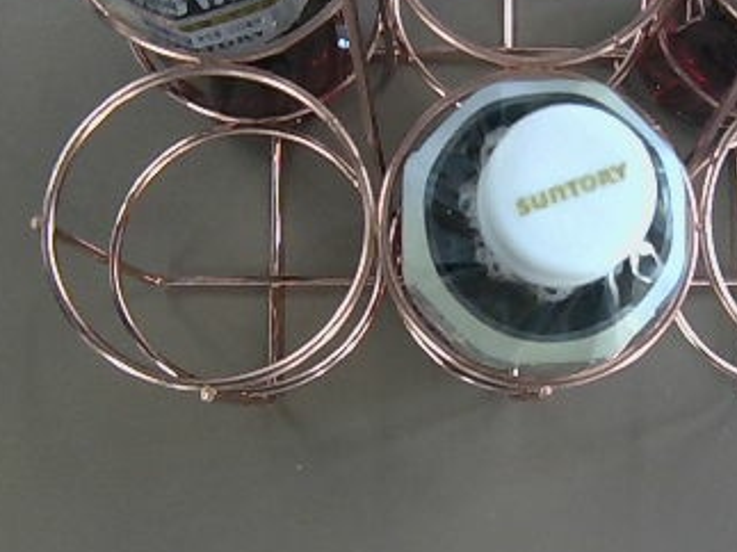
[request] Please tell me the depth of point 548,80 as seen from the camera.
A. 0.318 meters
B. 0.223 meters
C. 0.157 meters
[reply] B
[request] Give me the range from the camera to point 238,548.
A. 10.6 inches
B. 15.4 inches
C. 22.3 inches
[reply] B
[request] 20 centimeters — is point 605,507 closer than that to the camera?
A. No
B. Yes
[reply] A
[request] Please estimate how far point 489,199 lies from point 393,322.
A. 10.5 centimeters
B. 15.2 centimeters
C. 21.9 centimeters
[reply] C
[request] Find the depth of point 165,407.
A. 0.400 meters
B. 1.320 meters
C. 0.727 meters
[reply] A
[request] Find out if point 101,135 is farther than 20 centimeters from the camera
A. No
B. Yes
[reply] B
